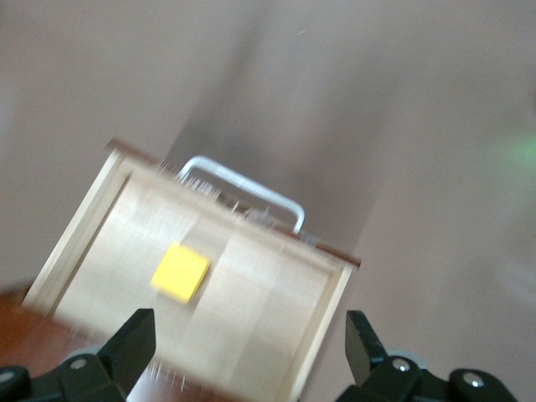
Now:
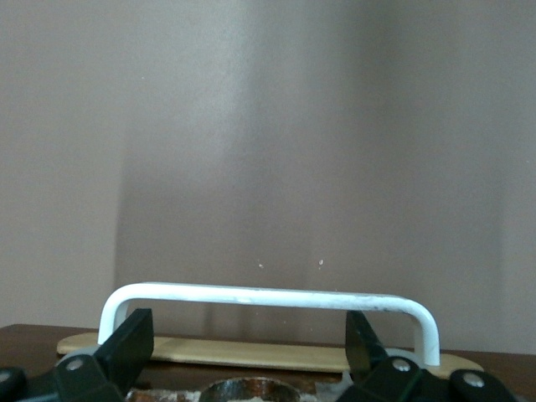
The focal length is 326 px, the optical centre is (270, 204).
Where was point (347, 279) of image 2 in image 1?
[278, 218]
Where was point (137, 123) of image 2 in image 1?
[207, 95]
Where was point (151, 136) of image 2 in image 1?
[211, 105]
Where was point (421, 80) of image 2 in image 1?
[355, 138]
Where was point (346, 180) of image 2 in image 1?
[298, 170]
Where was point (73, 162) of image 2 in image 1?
[164, 99]
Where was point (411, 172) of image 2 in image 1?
[331, 179]
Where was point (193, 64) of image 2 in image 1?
[248, 79]
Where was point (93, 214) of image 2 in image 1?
[163, 130]
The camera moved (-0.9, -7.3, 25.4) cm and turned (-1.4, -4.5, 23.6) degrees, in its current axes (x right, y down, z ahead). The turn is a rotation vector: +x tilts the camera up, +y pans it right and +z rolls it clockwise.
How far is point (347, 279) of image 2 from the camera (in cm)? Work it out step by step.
Same point in image 1: (278, 218)
Lens distortion: small
Corrected for the turn = (278, 218) rotated by (1.4, 4.5, -23.6) degrees = (306, 201)
Disparity in y = 201 - 279 = -78 px
Pixels from centre = 201 - 204 = -3 px
Depth = (focal length * move down - pixels from centre * move ahead) / disparity = (326 * (-7.3) - (-3) * 25.4) / (-78) = (-2379.8 - (-76.2)) / (-78) = -2303.6 / (-78) = 29.5 cm
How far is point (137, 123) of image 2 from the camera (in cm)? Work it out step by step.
Same point in image 1: (207, 95)
Lens distortion: small
Corrected for the turn = (207, 95) rotated by (1.4, 4.5, -23.6) degrees = (193, 117)
Disparity in x = 193 - 137 = 56 px
Pixels from centre = 193 - 270 = -77 px
Depth = (focal length * move right - pixels from centre * move ahead) / disparity = (326 * (-0.9) - (-77) * 25.4) / 56 = (-293.4 - (-1955.8)) / 56 = 1662.4 / 56 = 29.7 cm
